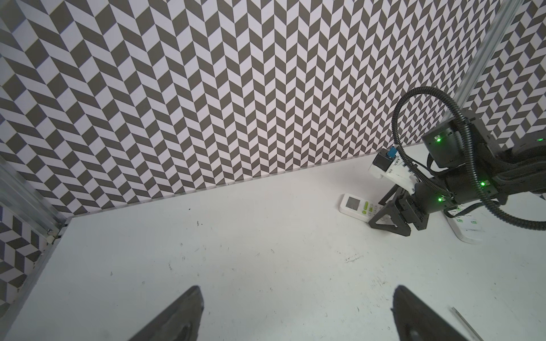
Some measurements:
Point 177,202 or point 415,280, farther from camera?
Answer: Point 177,202.
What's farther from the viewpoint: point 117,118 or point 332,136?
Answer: Point 332,136.
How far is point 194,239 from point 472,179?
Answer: 47.2 centimetres.
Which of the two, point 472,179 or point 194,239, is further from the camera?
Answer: Point 194,239.
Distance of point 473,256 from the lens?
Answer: 38.8 centimetres.
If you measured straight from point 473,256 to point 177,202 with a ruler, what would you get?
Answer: 65.1 centimetres.
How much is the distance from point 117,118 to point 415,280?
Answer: 63.0 centimetres.
